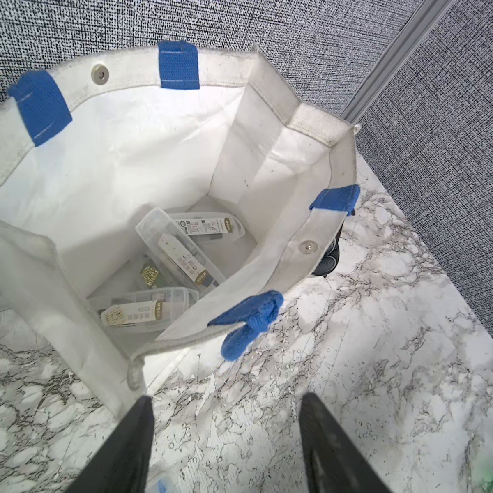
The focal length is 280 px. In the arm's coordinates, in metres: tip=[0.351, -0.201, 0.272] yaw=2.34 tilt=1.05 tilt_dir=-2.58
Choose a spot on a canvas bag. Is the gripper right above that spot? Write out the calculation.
Canvas bag: at (118, 141)
Where the gripper would land: (142, 420)
Offset right in the image ≈ -0.073 m
Offset up in the image ≈ 0.228 m
Image right, in the arm's axes = (cos(yaw), sin(yaw)) = (cos(2.34), sin(2.34)) = (-0.696, 0.718)
Image up, in the arm's axes = (-sin(yaw), cos(yaw)) = (-0.718, -0.696)
Move = offset right · image right + offset up · image up = -0.073 · (-0.696, 0.718) + 0.228 · (-0.718, -0.696) = (-0.113, -0.211) m
Target = tip + move = (0.351, -0.201) + (-0.113, -0.211) = (0.238, -0.412) m
Distance to move = √((-0.113)² + (-0.211)²) = 0.239 m
Lined up (within 0.02 m)? 0.239 ≥ 0.02, so no
